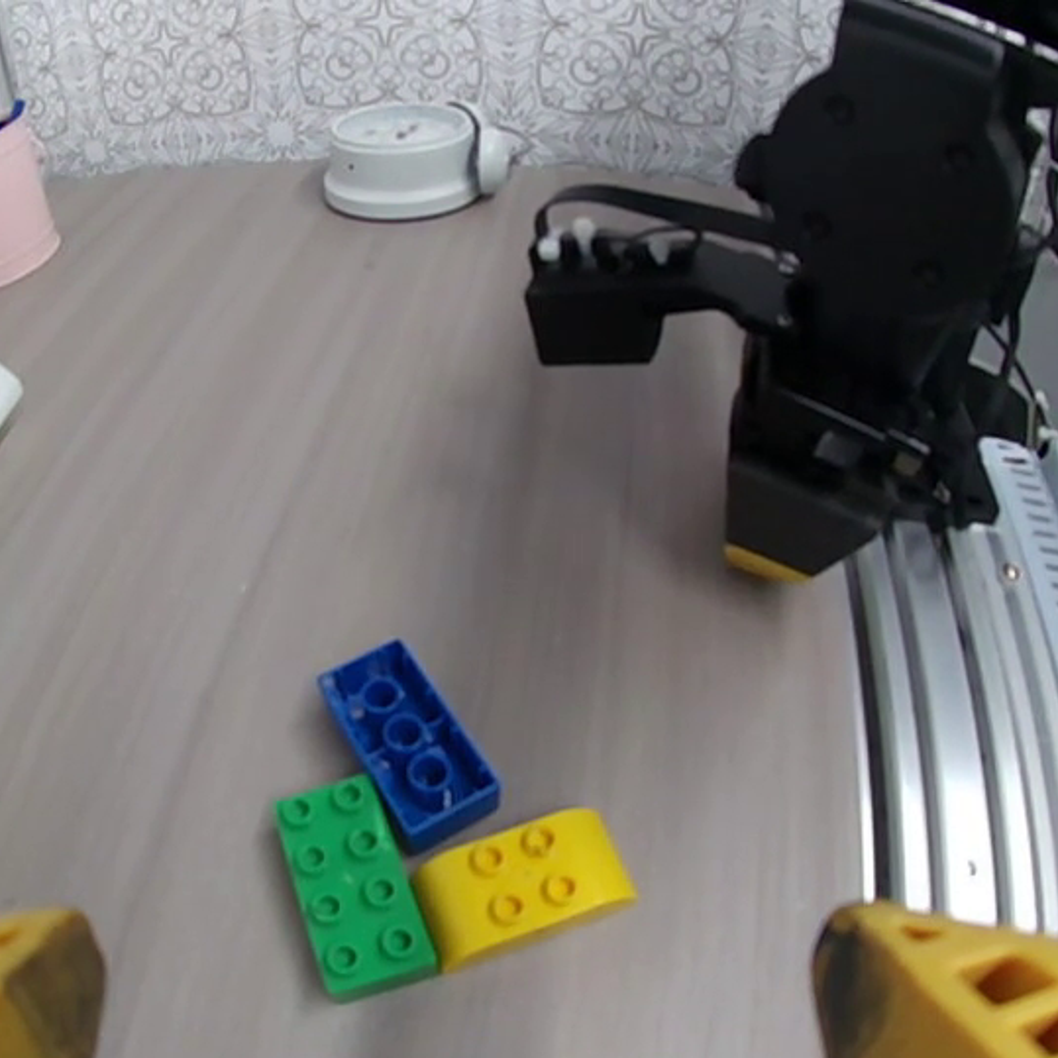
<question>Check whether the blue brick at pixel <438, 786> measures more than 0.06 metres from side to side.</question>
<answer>No</answer>
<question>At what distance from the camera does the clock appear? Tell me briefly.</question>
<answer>Estimated at 0.497 metres.</answer>
